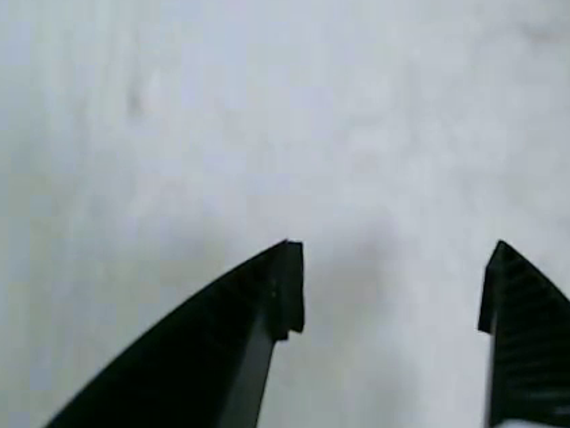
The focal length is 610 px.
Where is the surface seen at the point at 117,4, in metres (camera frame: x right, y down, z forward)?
(-0.056, -0.070, 0.207)

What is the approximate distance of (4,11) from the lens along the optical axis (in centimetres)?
21.8

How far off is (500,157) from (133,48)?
12.1cm

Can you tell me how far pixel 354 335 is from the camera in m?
0.158

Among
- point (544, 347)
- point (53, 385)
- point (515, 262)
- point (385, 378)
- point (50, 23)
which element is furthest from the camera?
point (50, 23)

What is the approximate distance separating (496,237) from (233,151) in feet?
0.257

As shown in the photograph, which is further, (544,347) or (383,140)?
(383,140)

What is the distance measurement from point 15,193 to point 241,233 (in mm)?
75

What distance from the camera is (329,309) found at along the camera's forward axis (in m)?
0.161

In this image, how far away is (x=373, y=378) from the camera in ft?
0.504

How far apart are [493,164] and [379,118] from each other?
34 millimetres

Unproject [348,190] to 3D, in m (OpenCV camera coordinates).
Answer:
(0.018, -0.007, 0.169)

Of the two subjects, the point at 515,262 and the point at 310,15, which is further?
the point at 310,15

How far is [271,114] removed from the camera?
0.594ft

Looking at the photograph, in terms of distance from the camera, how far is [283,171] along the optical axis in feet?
0.574

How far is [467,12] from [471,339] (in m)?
0.094

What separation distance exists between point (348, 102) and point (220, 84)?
41 millimetres

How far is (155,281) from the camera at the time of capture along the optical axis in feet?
0.576

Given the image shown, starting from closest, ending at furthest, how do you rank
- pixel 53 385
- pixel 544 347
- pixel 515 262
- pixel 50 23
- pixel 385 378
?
pixel 544 347 → pixel 515 262 → pixel 385 378 → pixel 53 385 → pixel 50 23

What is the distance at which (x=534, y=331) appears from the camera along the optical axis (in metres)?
0.101

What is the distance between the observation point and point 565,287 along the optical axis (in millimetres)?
147

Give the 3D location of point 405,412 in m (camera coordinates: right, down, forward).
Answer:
(0.029, 0.048, 0.150)

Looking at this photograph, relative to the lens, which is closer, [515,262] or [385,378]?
[515,262]
